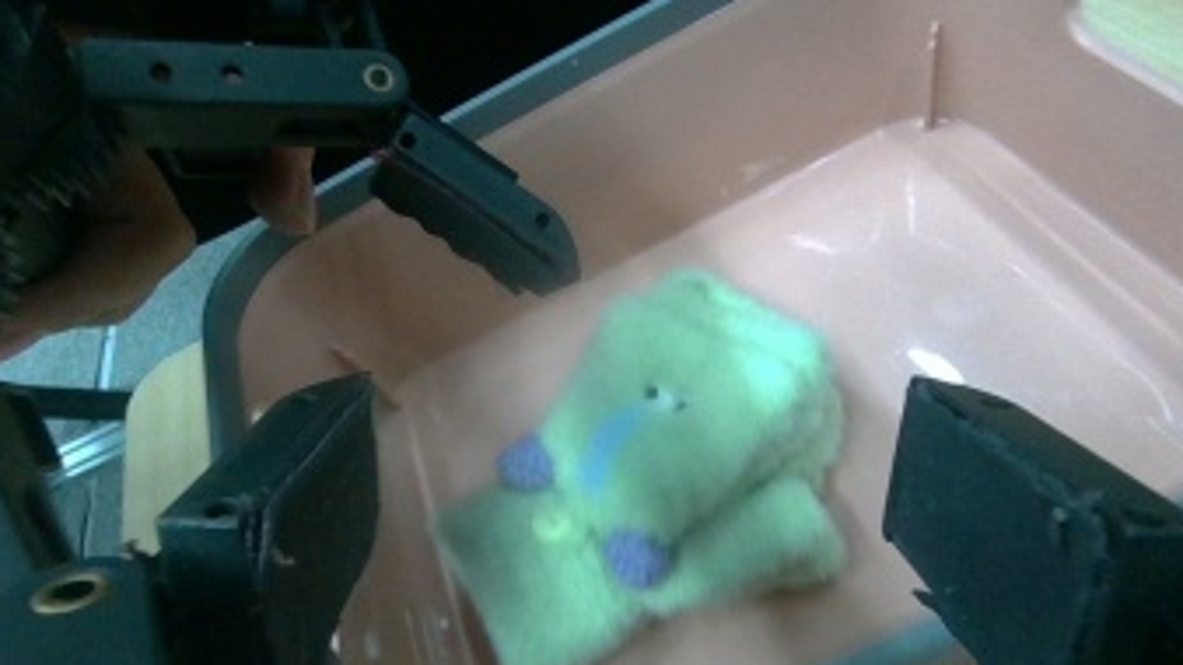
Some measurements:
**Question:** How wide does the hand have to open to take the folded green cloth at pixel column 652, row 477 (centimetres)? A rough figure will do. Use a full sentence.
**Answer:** The real-world width of the folded green cloth at pixel column 652, row 477 is close to 8cm.

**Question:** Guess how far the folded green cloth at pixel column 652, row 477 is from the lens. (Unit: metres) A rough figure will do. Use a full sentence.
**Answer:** In this image, the depth of the folded green cloth at pixel column 652, row 477 is roughly 0.19m.

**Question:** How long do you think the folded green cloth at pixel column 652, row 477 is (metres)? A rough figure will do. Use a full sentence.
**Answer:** End to end, the folded green cloth at pixel column 652, row 477 spans about 0.12m.

